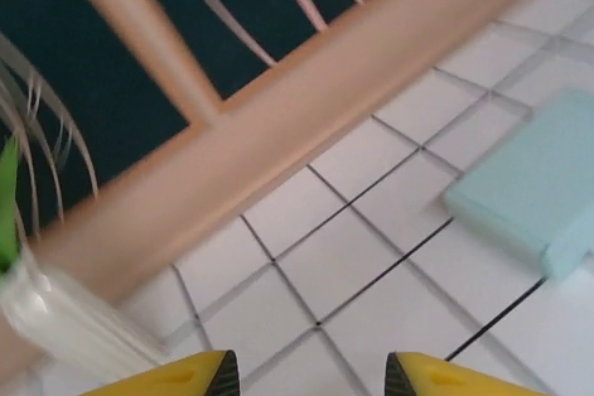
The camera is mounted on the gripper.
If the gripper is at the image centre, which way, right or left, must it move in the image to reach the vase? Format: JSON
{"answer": "left"}
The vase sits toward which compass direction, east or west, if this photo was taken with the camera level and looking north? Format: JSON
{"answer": "west"}
